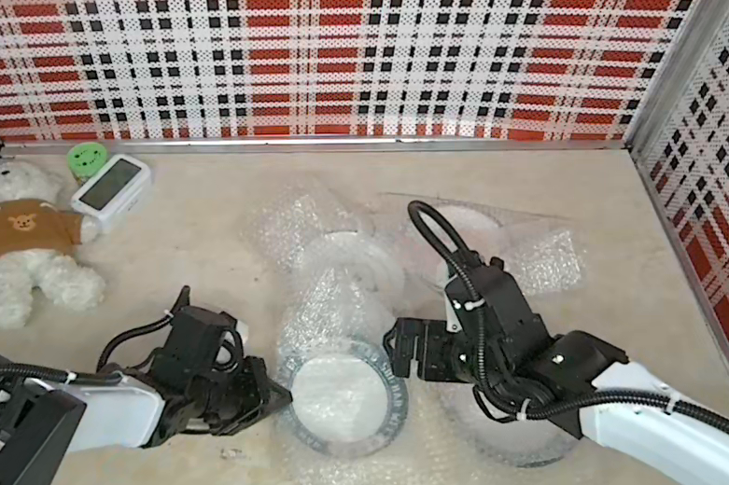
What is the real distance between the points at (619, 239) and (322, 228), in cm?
48.7
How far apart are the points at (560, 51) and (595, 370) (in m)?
0.719
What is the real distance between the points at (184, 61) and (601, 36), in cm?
68.7
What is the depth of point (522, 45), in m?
1.136
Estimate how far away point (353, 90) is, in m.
1.224
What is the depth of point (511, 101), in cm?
122.9
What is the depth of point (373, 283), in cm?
103.2
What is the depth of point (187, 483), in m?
0.861
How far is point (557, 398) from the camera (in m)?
0.577
